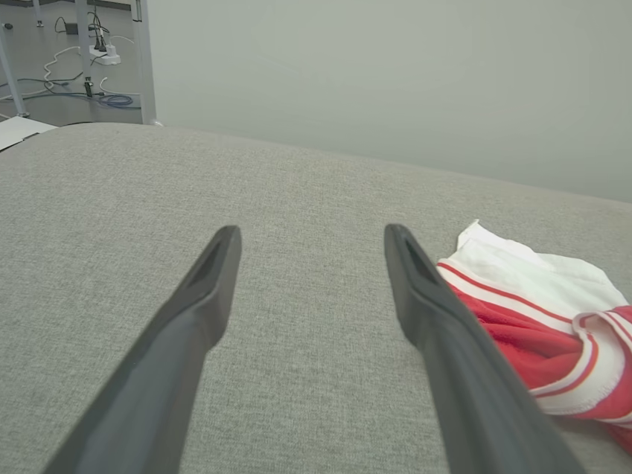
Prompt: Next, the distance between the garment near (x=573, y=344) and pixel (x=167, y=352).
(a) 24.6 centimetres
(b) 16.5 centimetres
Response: (a) 24.6 centimetres

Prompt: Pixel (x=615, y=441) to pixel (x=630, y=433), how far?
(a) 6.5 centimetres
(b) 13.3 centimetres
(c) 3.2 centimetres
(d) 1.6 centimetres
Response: (d) 1.6 centimetres

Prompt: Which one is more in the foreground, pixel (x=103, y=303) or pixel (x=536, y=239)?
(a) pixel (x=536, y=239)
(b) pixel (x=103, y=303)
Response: (b) pixel (x=103, y=303)

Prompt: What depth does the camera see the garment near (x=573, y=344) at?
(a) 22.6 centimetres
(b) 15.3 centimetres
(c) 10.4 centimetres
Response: (a) 22.6 centimetres

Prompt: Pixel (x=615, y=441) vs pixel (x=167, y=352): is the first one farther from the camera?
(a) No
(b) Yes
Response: (b) Yes

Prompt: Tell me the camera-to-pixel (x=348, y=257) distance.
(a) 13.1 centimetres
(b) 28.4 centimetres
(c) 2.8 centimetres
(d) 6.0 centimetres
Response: (b) 28.4 centimetres

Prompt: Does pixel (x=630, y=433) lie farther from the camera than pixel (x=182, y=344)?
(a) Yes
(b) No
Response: (a) Yes

